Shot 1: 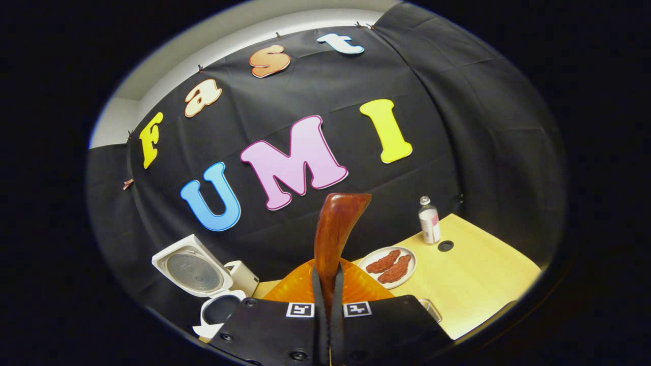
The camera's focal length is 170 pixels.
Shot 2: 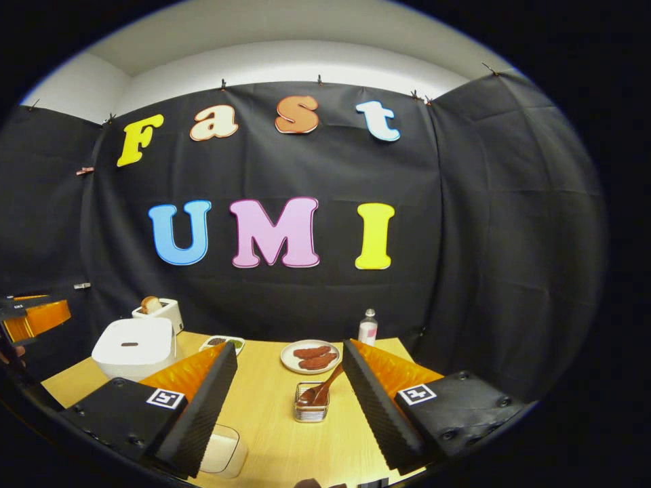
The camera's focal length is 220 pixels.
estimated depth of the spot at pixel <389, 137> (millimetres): 886
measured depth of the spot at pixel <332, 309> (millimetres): 889
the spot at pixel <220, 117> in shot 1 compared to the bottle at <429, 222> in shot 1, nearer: bottle at <429, 222> in shot 1
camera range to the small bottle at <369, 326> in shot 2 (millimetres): 653
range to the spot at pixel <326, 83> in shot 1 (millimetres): 552
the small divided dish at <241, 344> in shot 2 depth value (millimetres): 701
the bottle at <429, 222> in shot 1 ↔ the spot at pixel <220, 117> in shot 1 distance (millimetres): 926
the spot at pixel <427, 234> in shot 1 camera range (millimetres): 434
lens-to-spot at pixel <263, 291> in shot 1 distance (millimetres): 537
